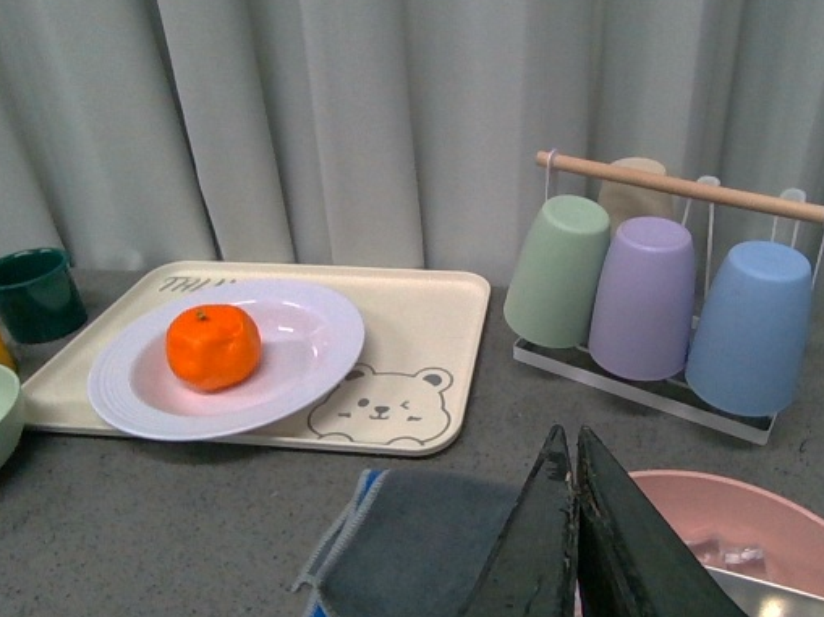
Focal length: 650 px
Tell me if the purple cup near (646,289) would slide into a 5 inches opening without touching the sides.
Answer: Yes
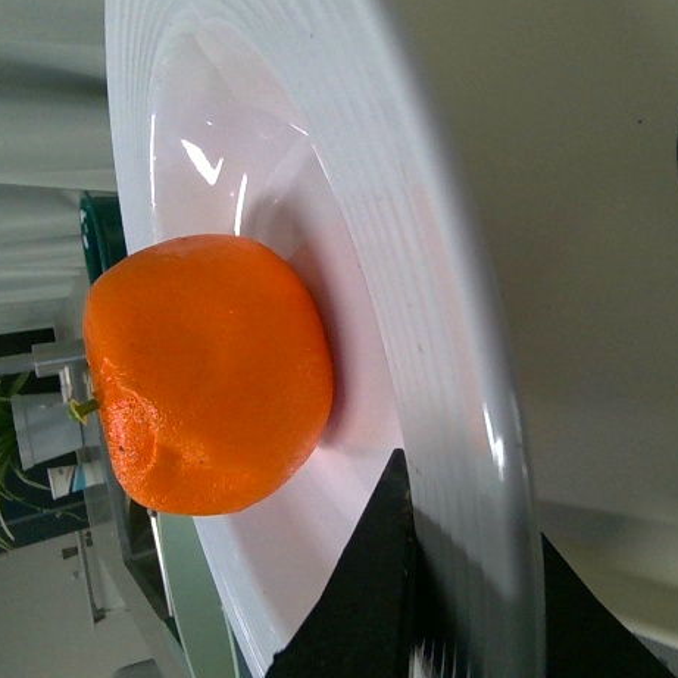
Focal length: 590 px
Tell me if the orange near (208,350) would slide into a 0.99 inches opening without touching the sides.
Answer: No
